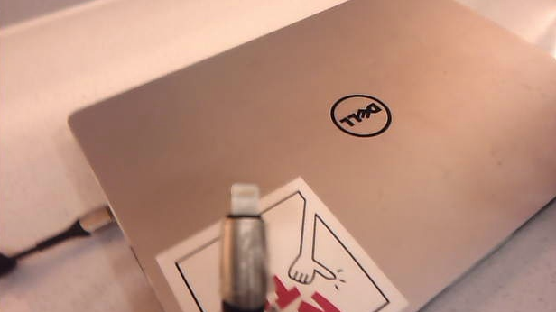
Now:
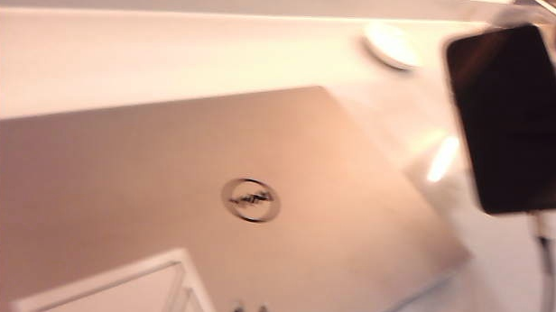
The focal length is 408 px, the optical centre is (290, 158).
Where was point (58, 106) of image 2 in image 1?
[148, 78]
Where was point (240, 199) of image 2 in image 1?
[349, 117]
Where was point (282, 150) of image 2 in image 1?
[378, 55]
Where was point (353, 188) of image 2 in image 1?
[473, 75]
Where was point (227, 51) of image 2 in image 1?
out of view
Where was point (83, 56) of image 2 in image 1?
[158, 25]
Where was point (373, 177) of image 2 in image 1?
[495, 56]
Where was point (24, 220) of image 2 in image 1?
[145, 183]
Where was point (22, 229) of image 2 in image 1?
[145, 191]
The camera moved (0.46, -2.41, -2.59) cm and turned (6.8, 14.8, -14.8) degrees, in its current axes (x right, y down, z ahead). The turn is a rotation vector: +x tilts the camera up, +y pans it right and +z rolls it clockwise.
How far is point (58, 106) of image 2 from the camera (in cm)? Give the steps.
In image 1: (148, 78)
Lens distortion: small
Corrected for the turn = (148, 78) rotated by (-6.8, -14.8, 14.8) degrees = (44, 69)
Shift in y = 69 - 106 = -37 px
Pixels from centre = 69 - 158 = -89 px
Depth = (focal length * move down - pixels from centre * move ahead) / shift = (408 * (-2.41) - (-89) * (-2.59)) / (-37) = (-983.28 - 230.51) / (-37) = -1213.79 / (-37) = 32.8 cm
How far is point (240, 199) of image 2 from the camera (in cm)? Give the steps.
In image 1: (349, 117)
Lens distortion: small
Corrected for the turn = (349, 117) rotated by (-6.8, -14.8, 14.8) degrees = (246, 168)
Shift in y = 168 - 199 = -31 px
Pixels from centre = 168 - 158 = 10 px
Depth = (focal length * move down - pixels from centre * move ahead) / shift = (408 * (-2.41) - 10 * (-2.59)) / (-31) = (-983.28 - (-25.9)) / (-31) = -957.38 / (-31) = 30.9 cm
